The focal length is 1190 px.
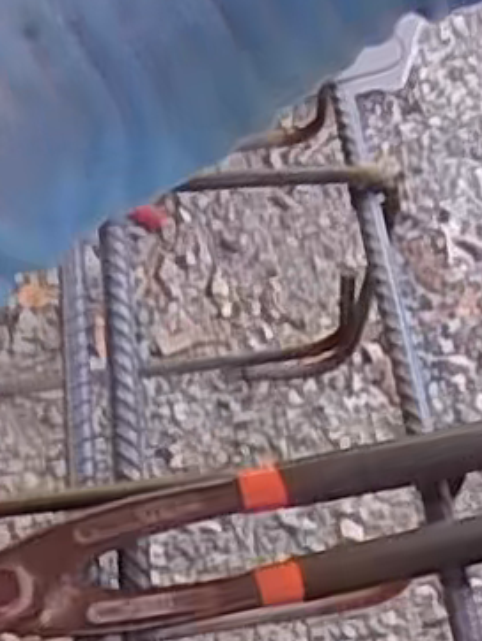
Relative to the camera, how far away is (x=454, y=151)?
73.6 cm

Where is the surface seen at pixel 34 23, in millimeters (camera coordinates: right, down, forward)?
(-46, -66, 264)

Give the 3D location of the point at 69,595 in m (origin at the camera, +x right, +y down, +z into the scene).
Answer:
(-0.049, 0.078, 0.339)

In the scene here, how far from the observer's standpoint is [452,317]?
2.171ft

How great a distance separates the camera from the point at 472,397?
0.632 metres

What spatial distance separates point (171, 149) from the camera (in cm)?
29.0

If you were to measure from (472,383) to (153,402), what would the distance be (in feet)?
0.560

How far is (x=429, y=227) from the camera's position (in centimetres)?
69.6

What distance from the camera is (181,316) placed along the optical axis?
64.8 centimetres

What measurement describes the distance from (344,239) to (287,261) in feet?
0.119

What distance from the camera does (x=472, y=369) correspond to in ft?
2.106

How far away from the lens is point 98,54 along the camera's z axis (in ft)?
0.875

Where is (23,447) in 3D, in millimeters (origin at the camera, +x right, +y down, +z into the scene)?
(-109, 64, 602)

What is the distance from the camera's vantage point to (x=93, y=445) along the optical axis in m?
0.597

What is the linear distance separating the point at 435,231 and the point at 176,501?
385 mm
